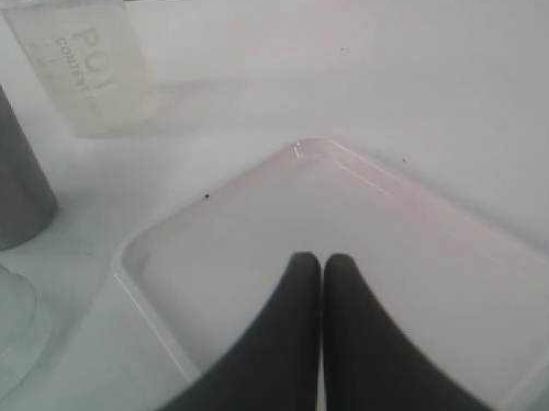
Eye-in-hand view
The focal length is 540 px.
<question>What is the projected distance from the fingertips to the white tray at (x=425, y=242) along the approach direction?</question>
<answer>approx. 19.1 cm</answer>
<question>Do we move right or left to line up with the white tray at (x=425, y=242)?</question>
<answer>right</answer>
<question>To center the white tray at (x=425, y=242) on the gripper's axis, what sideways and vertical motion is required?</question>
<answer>6.9 cm right / 8.6 cm down</answer>
